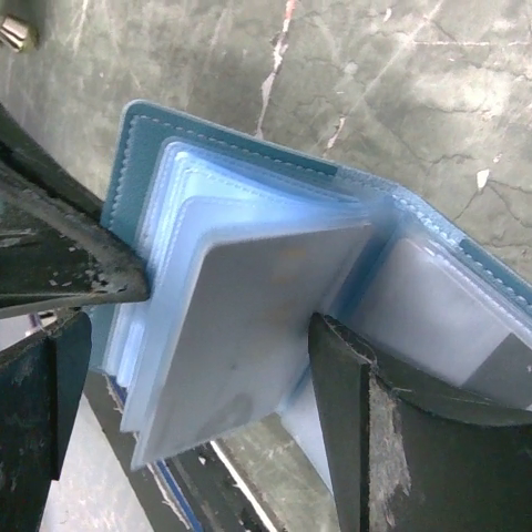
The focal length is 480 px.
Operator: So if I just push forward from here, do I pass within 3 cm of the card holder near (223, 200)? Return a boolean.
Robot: false
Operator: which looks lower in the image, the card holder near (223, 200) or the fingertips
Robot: the fingertips
